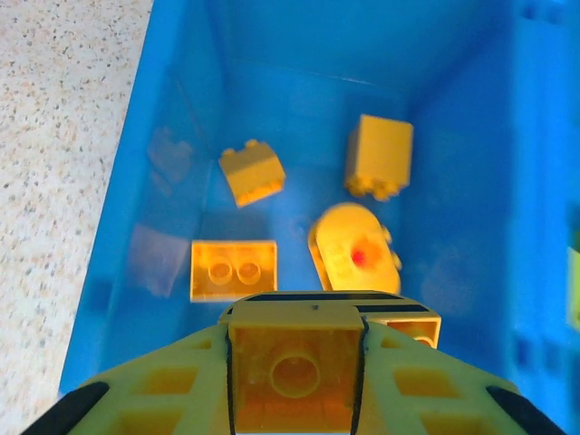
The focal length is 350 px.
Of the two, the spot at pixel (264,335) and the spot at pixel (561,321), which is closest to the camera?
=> The spot at pixel (264,335)
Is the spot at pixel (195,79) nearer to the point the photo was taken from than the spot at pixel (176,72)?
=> No
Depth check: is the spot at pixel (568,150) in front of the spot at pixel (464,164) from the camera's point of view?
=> Yes
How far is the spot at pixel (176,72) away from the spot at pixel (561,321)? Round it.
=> 7 in
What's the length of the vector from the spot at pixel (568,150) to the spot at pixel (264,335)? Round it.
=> 5 in
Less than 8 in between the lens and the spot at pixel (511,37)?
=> Yes
